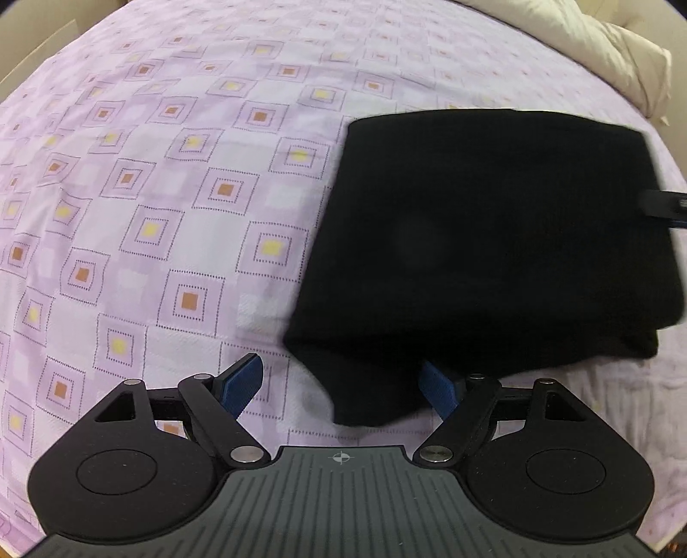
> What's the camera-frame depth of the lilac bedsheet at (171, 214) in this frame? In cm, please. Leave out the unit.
17.4
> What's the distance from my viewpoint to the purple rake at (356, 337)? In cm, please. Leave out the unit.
Can't see any purple rake
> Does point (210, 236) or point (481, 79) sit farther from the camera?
point (481, 79)
